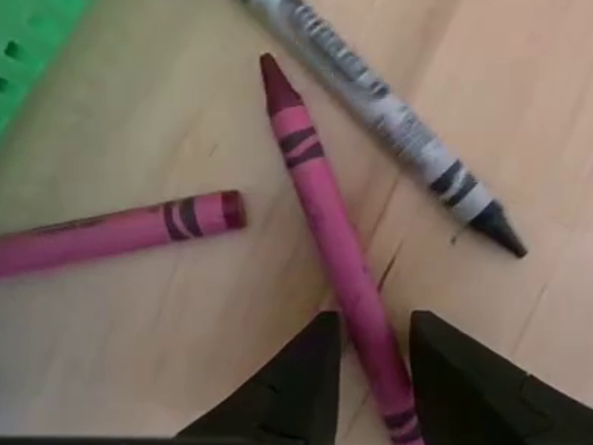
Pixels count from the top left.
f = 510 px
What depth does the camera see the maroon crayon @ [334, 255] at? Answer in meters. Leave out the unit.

0.100

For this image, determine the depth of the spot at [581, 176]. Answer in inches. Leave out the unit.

4.0

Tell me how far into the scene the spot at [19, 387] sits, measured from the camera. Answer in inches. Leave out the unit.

4.4

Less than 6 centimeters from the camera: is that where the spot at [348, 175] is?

No.

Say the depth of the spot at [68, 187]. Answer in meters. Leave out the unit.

0.111

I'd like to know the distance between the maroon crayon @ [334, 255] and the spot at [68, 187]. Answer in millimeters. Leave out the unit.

58

